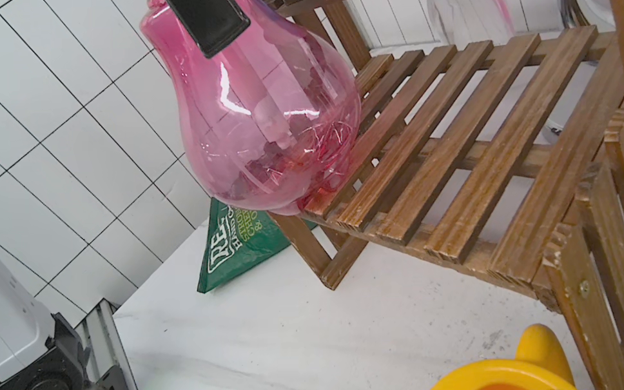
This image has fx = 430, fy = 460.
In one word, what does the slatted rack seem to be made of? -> Wood
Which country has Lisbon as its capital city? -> Portugal
Where along the depth axis is the bag at pixel x=240, y=241, counting from the camera? [centimeters] Answer in JSON. -> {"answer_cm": 62.1}
Taking 120 centimetres as the threshold, is the point at x=16, y=129 beyond it from the camera? Answer in JSON. -> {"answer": false}
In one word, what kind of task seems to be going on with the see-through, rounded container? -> Moving
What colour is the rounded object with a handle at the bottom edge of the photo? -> The object is yellow.
Report the point-to-point distance between the point at x=606, y=204 and the bag at pixel x=240, y=241. [centimeters] Answer in JSON. -> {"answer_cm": 48.4}
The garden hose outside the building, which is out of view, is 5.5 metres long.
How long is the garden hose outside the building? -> The garden hose is 5.5 metres long.
